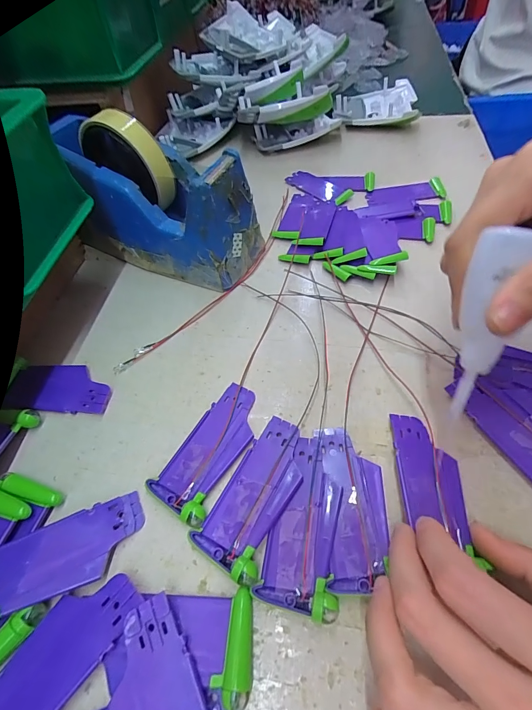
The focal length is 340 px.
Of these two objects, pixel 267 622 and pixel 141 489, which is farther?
pixel 141 489

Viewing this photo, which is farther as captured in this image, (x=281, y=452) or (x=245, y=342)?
(x=245, y=342)

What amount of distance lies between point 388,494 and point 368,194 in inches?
12.05

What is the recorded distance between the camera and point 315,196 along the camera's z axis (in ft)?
1.213

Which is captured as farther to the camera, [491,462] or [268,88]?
[268,88]

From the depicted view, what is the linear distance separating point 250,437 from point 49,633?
14.1 cm

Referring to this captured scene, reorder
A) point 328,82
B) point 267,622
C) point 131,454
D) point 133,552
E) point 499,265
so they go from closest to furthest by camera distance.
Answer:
point 499,265
point 267,622
point 133,552
point 131,454
point 328,82

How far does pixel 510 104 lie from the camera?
1.865ft

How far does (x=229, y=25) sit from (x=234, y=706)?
2.098ft

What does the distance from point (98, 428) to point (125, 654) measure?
130mm

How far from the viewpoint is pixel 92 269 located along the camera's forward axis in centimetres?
33.6

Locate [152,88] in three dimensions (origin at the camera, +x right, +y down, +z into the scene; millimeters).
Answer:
(-145, -339, 432)

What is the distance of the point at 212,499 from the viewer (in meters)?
0.207

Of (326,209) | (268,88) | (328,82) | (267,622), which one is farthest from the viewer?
(328,82)

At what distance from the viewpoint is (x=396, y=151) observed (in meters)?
0.422

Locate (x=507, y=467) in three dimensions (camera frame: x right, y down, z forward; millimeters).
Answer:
(147, 68, 206)

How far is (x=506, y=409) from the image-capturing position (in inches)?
8.51

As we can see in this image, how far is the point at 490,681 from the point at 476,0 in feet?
9.122

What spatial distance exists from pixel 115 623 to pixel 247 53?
56.1 cm

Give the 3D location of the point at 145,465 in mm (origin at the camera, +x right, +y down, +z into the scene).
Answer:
(-79, 72, 223)

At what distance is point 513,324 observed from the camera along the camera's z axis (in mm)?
143

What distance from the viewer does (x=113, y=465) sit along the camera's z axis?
22.4 cm

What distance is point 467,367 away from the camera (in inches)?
6.76
